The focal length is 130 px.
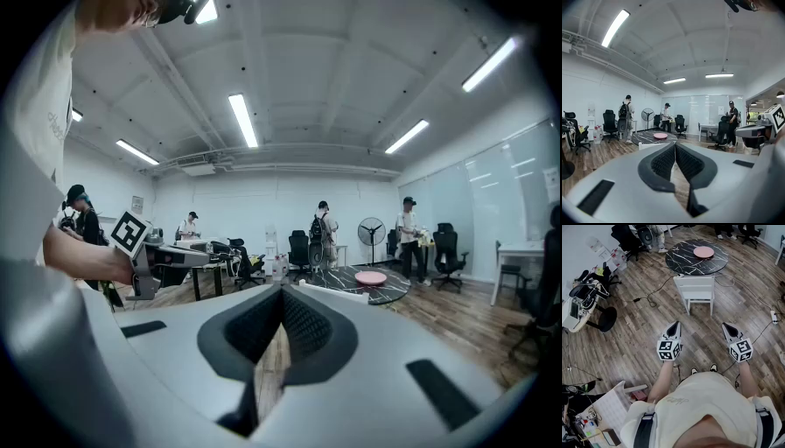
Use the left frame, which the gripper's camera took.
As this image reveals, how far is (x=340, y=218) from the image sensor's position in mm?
3483

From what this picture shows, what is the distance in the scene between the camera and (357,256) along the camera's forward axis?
3.387 m

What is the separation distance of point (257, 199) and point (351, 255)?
302.6cm

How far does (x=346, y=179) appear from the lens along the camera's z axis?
3599mm

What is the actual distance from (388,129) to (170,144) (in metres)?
5.603

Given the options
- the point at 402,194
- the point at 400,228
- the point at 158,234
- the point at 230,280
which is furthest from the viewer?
the point at 402,194

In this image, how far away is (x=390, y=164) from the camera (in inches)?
131.73

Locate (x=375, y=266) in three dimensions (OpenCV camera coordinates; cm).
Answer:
(256.5, 121.9, 310.4)

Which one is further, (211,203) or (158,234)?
(211,203)

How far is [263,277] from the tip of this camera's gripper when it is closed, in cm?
295.3

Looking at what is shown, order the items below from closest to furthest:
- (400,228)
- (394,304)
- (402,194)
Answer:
(394,304) → (400,228) → (402,194)

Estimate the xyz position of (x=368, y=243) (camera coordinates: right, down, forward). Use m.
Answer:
(2.386, 0.574, 3.264)

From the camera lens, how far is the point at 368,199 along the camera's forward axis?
3512 millimetres

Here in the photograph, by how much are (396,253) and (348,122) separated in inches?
127.36

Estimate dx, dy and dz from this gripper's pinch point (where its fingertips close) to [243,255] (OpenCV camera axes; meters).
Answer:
(-0.641, 0.522, 2.057)

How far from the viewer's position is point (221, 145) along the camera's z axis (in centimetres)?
301.4

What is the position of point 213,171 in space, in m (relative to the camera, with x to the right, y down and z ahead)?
(-1.906, -1.402, 3.361)

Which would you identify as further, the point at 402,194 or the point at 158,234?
the point at 402,194

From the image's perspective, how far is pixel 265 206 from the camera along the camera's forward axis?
3523 mm

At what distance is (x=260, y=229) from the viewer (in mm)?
3455

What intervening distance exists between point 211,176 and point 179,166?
97.9 cm

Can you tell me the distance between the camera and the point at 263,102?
215.5 centimetres

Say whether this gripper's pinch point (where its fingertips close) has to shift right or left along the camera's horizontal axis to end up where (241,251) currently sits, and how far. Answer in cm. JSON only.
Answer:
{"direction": "left", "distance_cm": 65.8}

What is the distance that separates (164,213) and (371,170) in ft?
20.927

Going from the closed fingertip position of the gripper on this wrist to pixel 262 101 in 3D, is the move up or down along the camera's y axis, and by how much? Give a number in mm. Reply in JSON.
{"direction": "up", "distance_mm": 2508}

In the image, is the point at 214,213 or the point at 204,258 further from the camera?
the point at 214,213

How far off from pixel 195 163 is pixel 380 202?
537.6 centimetres
